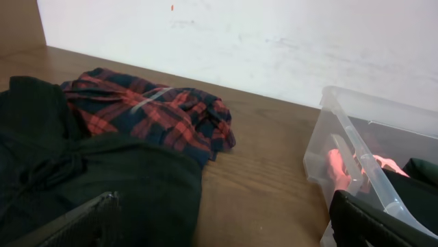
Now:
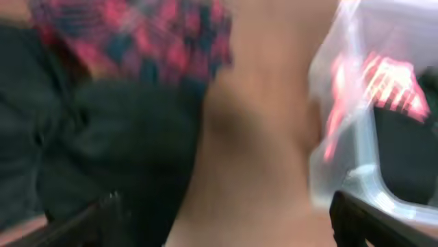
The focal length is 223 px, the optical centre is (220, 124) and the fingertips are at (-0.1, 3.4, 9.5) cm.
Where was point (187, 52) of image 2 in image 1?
[193, 129]
